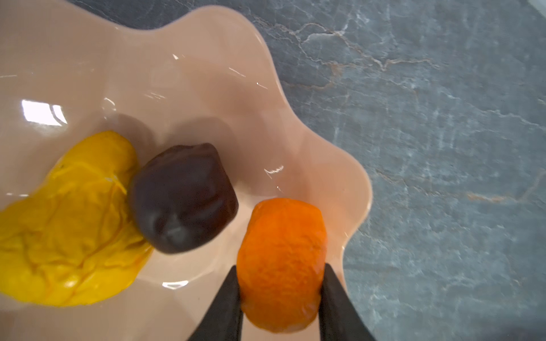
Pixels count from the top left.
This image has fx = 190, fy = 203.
<question>what is distance of point (166, 160) to the camera
Reply in plain English.</question>
<answer>From the lens, point (166, 160) is about 10.3 centimeters away.</answer>
<question>4 centimeters — is point (71, 258) closer than that to the camera?</question>
<answer>No</answer>
<question>Find the real distance, not the image one, between point (166, 160) and point (71, 258). Reply in plain English.</question>
<answer>Measured in 3D, the distance from point (166, 160) to point (71, 258) is 5.6 centimeters.</answer>
